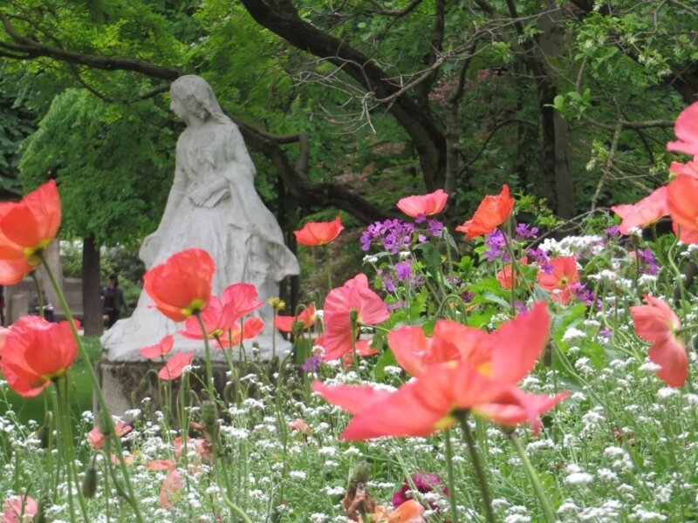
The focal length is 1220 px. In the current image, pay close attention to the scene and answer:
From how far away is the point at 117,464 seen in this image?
235 cm

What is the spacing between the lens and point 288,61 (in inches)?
427

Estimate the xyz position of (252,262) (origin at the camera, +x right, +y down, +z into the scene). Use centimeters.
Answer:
(-65, 1, 827)

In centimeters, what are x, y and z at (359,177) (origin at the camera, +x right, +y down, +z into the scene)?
(13, -100, 1441)

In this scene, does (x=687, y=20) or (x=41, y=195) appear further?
(x=687, y=20)

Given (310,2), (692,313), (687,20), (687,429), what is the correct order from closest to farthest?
(687,429), (692,313), (687,20), (310,2)

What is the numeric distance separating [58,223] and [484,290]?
8.66 ft

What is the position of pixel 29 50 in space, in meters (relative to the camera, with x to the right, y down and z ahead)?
(-2.61, -1.72, 9.94)

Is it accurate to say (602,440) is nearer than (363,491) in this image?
No

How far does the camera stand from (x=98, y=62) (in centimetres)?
1007

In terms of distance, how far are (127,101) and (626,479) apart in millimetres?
9765

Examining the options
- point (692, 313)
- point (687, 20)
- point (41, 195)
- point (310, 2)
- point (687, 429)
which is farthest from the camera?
point (310, 2)

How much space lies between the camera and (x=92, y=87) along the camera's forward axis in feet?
36.3

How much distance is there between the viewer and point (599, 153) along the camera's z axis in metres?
5.73

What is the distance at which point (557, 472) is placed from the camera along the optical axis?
1905mm

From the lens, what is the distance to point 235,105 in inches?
455

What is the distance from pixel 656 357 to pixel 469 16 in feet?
31.5

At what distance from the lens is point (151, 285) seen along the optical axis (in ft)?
5.04

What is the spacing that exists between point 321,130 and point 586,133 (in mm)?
3219

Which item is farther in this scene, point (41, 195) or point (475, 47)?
point (475, 47)

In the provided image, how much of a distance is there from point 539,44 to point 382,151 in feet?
15.1

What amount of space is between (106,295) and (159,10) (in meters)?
17.1

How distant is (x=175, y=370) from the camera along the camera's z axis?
2.64 meters
